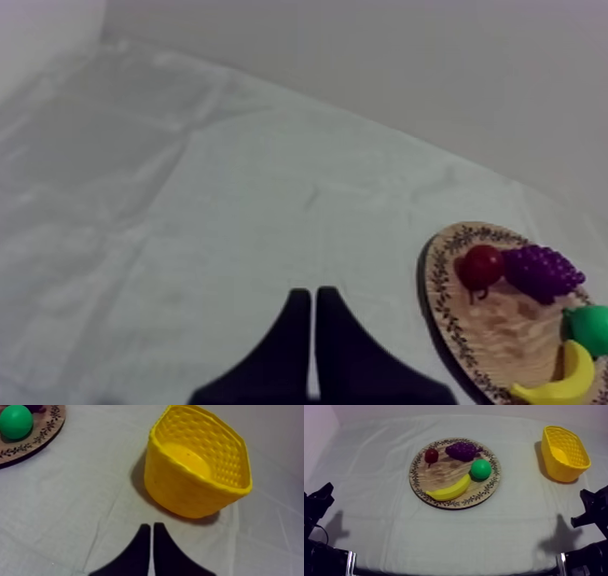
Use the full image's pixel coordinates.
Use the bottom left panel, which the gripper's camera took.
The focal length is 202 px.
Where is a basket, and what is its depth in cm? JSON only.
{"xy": [198, 463], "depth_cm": 43.6}
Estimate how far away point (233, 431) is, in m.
0.400
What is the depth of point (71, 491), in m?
0.290
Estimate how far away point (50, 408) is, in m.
0.369
